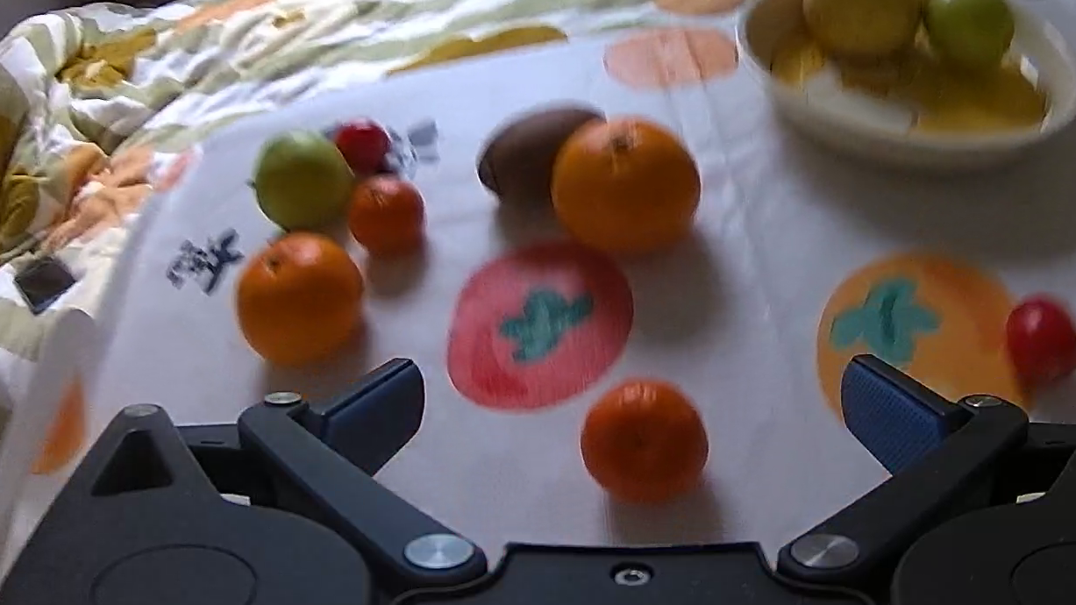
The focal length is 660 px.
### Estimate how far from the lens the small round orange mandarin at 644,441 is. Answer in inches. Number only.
7.4

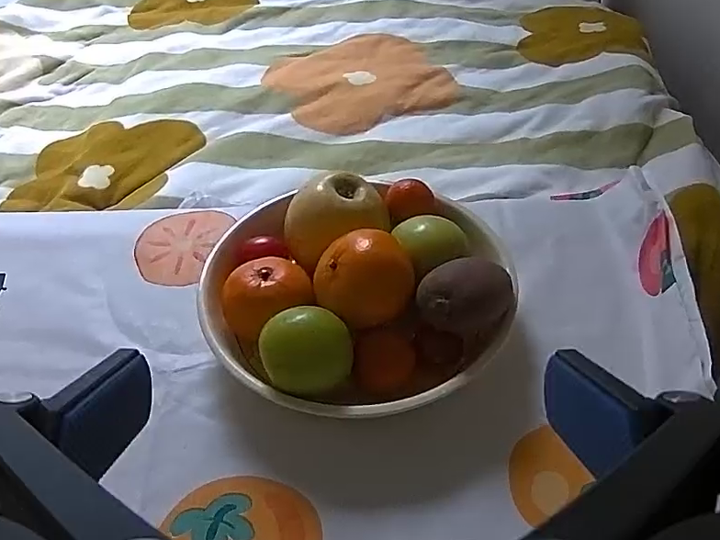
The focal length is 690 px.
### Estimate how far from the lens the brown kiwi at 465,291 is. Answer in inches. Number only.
15.0

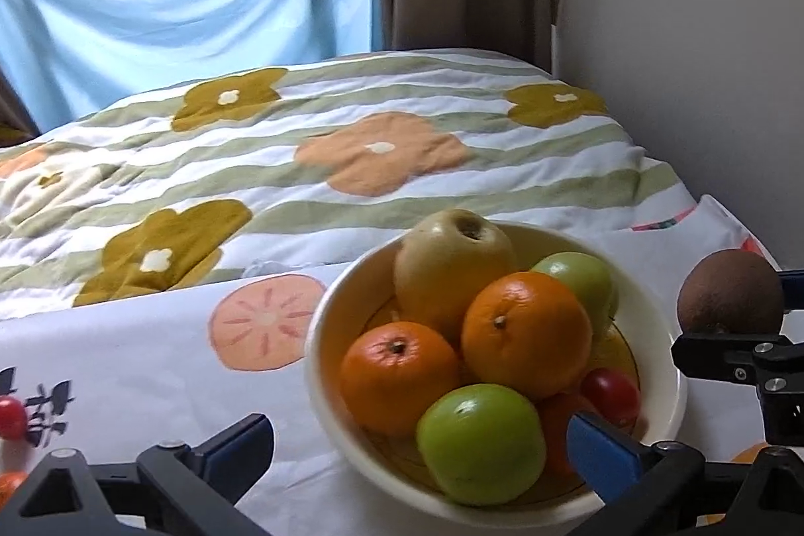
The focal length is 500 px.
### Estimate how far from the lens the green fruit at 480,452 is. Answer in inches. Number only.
7.3

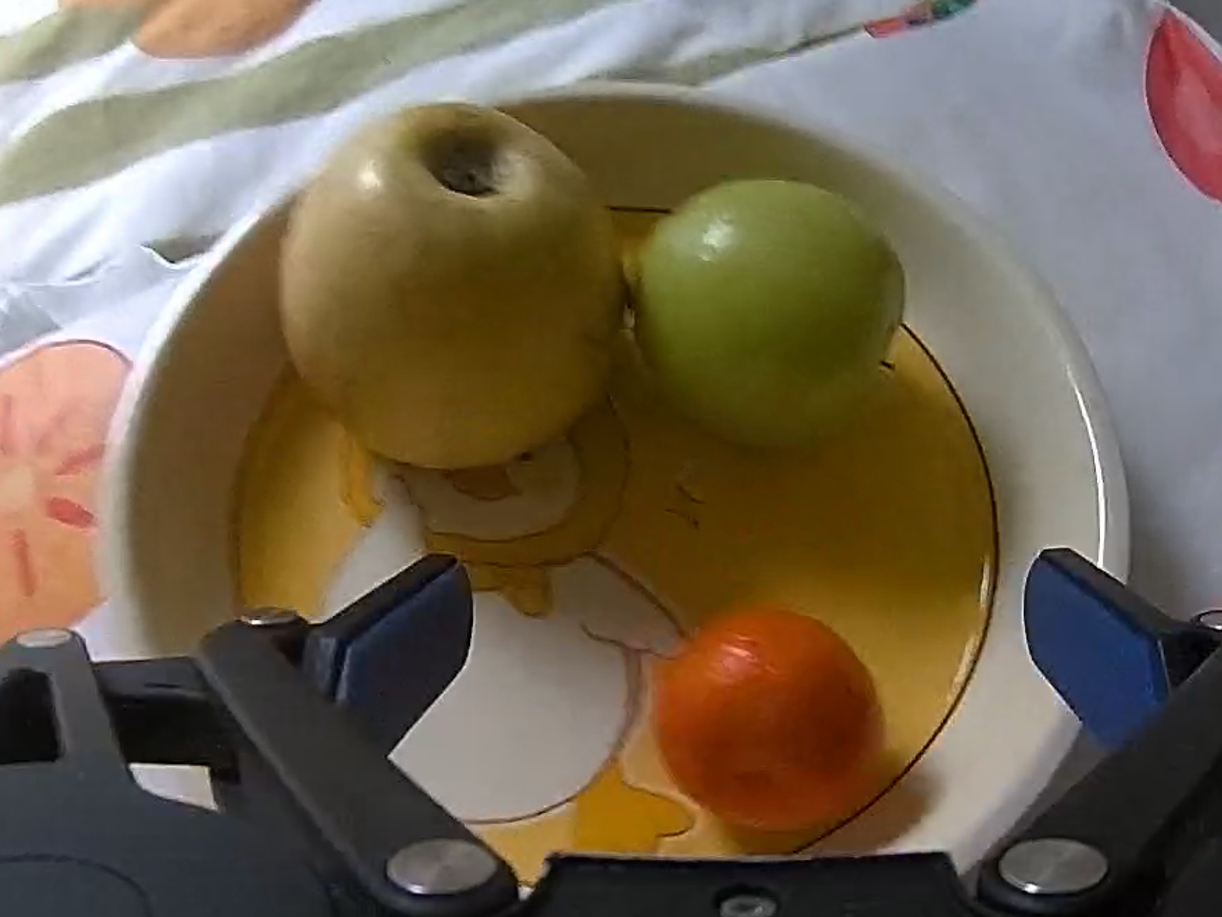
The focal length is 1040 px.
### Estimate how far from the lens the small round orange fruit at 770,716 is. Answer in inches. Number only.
5.9

